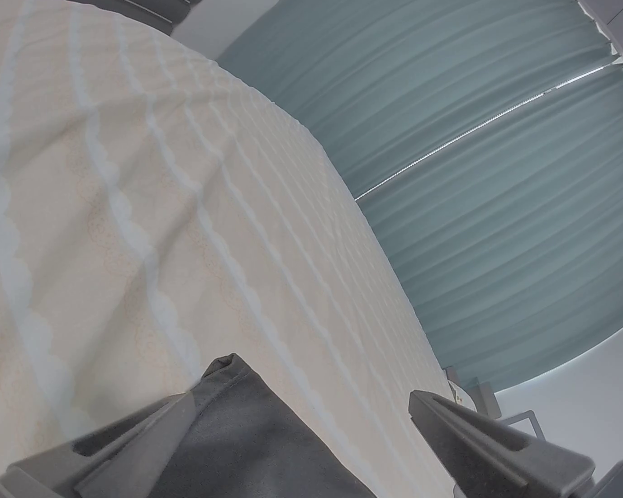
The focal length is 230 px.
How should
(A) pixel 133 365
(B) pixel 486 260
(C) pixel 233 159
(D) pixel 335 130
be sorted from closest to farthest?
(A) pixel 133 365 < (C) pixel 233 159 < (B) pixel 486 260 < (D) pixel 335 130

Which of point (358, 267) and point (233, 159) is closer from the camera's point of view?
point (233, 159)

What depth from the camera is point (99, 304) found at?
0.301 feet

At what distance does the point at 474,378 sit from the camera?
1.349 meters

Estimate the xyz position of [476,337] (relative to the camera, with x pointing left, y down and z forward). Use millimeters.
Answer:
(-1113, 553, 1309)

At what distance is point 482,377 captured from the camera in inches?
52.28

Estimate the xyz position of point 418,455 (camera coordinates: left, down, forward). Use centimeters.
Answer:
(-21.8, 39.2, 32.7)

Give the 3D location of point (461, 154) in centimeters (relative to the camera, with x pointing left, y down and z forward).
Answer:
(-86.5, -56.5, 120.7)

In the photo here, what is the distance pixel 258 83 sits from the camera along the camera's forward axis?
1563 millimetres

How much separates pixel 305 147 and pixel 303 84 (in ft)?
3.385

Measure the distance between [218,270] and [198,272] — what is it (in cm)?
2.1

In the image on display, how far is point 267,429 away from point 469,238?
1.505 metres

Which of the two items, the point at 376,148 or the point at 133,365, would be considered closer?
the point at 133,365

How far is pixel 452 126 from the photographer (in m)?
1.196

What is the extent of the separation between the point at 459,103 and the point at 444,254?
90.8cm

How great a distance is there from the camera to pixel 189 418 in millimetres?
80

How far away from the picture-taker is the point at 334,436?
185mm

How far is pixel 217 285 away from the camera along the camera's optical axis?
0.566 ft

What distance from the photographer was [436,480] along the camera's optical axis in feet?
1.134

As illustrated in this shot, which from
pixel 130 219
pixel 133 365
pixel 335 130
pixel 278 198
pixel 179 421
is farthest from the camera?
pixel 335 130

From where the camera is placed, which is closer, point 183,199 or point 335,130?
point 183,199

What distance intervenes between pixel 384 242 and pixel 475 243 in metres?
0.559

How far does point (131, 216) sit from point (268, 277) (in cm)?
13.8
